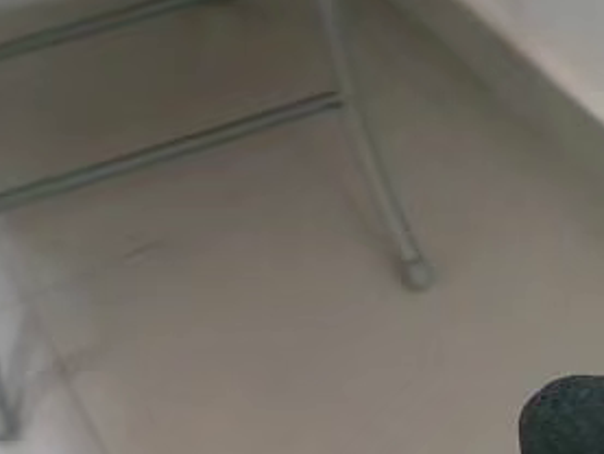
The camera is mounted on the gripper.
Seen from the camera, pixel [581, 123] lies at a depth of 1.15 metres.
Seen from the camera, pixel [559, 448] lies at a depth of 0.09 metres.
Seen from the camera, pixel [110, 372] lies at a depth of 0.98 metres.
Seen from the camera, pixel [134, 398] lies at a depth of 0.96 metres.
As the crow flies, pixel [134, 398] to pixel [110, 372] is 0.05 metres.
